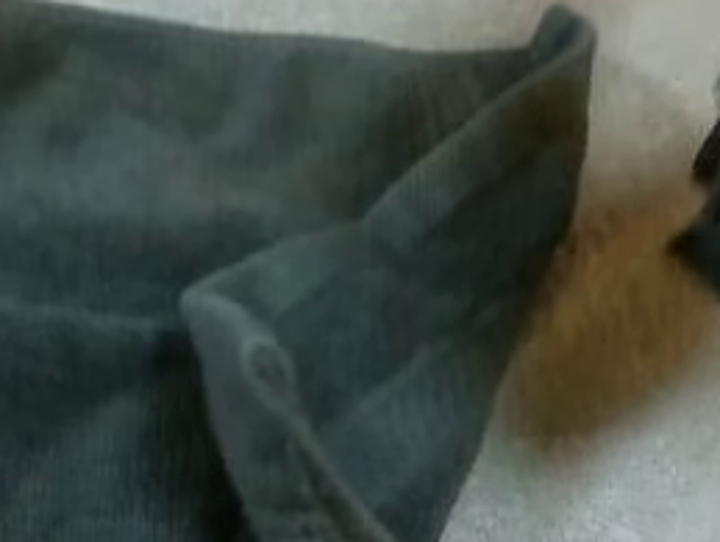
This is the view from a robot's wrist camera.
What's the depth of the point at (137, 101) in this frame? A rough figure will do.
~49 cm
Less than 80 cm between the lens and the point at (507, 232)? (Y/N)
Y
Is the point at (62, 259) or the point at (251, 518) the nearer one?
the point at (251, 518)
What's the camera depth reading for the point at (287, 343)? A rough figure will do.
~42 cm
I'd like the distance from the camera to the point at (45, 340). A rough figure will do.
~42 cm
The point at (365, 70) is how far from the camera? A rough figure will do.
~52 cm
